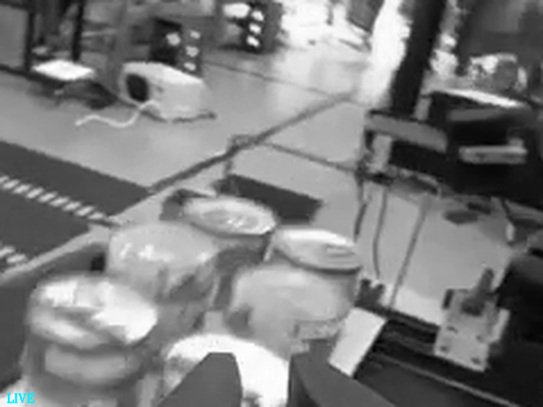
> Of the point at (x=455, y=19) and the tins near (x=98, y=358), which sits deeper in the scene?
The point at (x=455, y=19).
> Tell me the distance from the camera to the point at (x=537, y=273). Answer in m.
0.70 metres.
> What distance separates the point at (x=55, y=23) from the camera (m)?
4.66 metres.
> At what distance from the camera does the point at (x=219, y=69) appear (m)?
5.45 metres.
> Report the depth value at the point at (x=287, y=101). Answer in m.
5.19 metres.
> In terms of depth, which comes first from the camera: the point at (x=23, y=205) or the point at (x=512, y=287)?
The point at (x=512, y=287).
